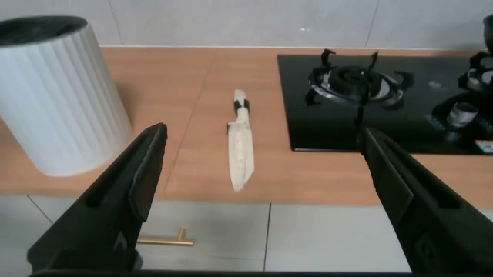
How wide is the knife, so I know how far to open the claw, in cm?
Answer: Maybe 4.1 centimeters.
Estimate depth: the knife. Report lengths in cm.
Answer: Its depth is about 44.3 centimeters.
